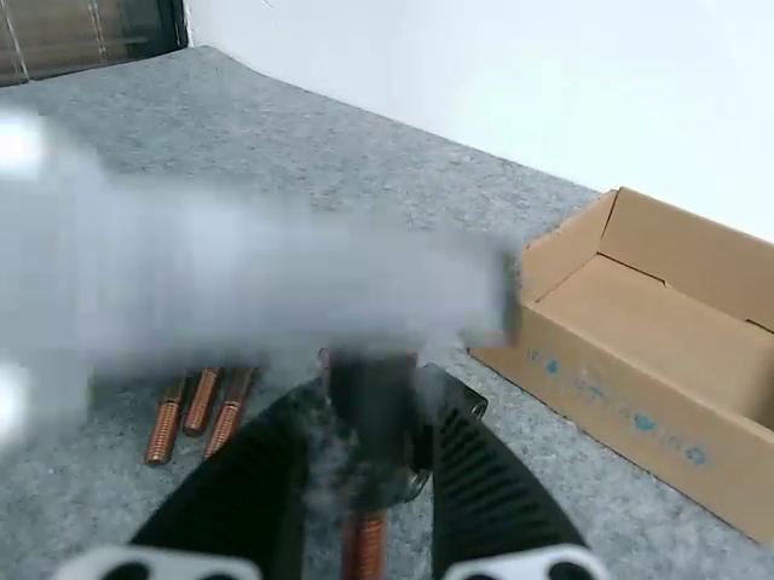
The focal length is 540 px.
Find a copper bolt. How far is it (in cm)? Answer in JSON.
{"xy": [200, 410], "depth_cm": 24.5}
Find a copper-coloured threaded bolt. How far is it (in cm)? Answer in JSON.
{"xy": [364, 534], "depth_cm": 11.7}
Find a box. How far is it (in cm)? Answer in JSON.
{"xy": [646, 341], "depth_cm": 31.2}
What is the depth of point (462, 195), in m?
0.44
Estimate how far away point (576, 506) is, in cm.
22.8
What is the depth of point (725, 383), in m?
0.29
